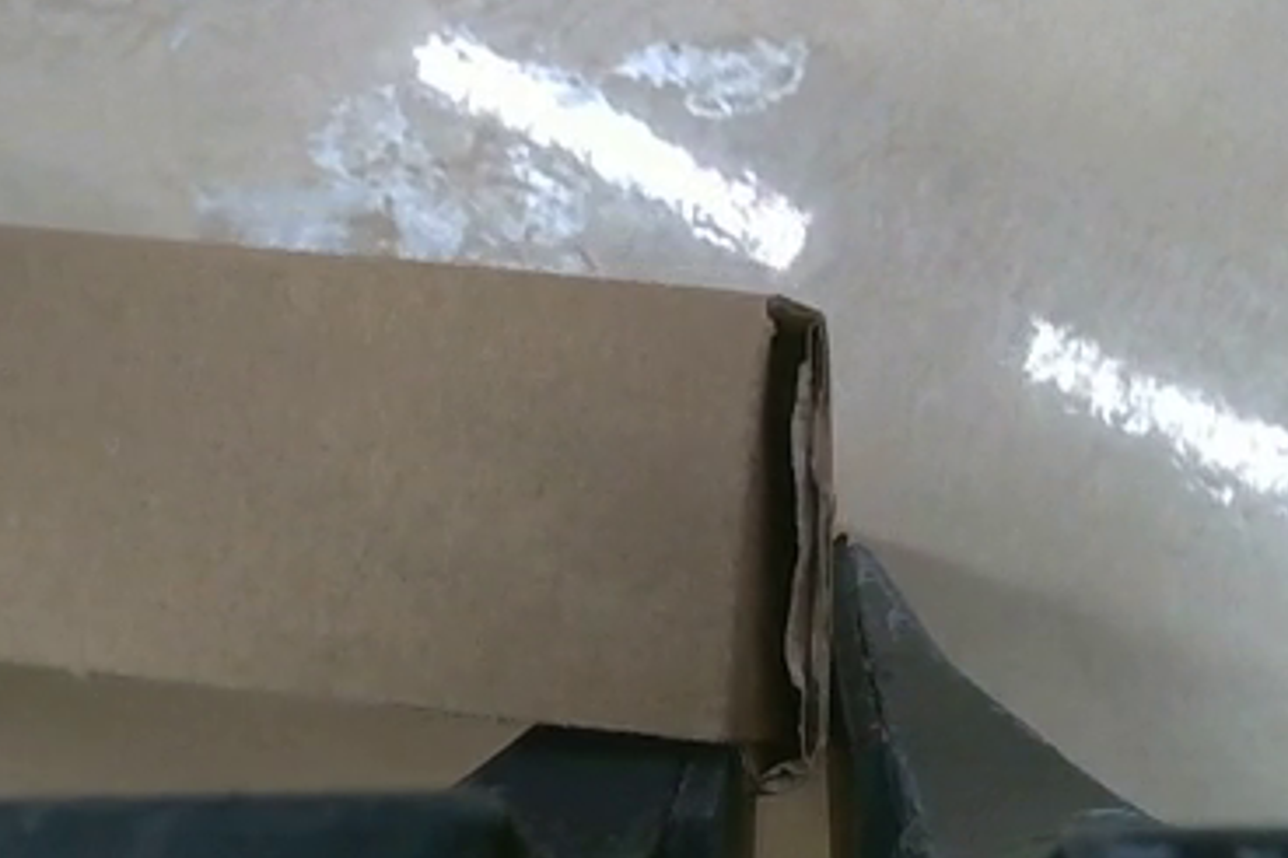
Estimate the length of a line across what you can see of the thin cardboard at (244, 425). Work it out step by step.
Physical span ≈ 2.9 cm
Opposite edges: (220, 683), (261, 254)
Span in the image = √((261 - 220)² + (683 - 254)²) = 431 px
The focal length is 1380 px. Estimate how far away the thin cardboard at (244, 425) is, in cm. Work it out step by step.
Depth = focal length · physical span / span in the image = 1380 · 2.9 / 431 = 9.3 cm
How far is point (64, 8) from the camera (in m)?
0.261
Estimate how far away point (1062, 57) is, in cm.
22.3
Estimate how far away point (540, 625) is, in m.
0.088
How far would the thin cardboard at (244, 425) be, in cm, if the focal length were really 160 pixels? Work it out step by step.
Depth = focal length · physical span / span in the image = 160 · 2.9 / 431 = 1.1 cm
